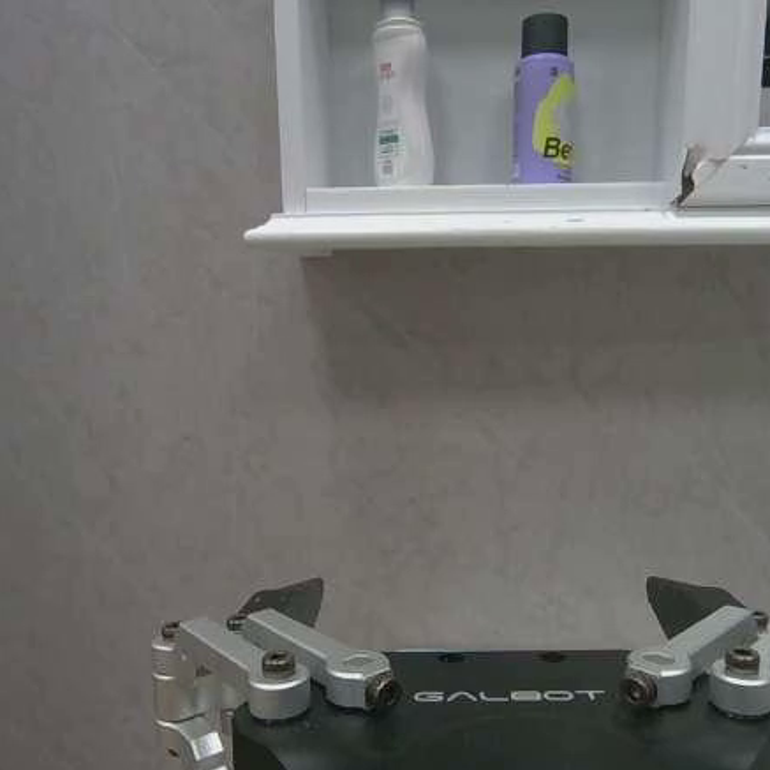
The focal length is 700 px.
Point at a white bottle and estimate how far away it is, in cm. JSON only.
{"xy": [402, 140], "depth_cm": 51.0}
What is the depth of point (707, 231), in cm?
46.1
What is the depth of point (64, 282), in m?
0.633
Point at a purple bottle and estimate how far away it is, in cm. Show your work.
Location: (543, 80)
Edge pixels: (514, 97), (572, 98)
Apparent size = √((572 − 514)² + (98 − 97)²) = 58 px
Physical size ≈ 4.2 cm
Depth = focal length × physical size ÷ apparent size = 700 × 4.2 ÷ 58 = 50.7 cm
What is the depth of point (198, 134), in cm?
59.7
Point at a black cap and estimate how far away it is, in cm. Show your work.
Location: (543, 30)
Edge pixels: (524, 34), (568, 34)
Apparent size = 568 − 524 = 44 px
Physical size ≈ 3.2 cm
Depth = focal length × physical size ÷ apparent size = 700 × 3.2 ÷ 44 = 50.9 cm
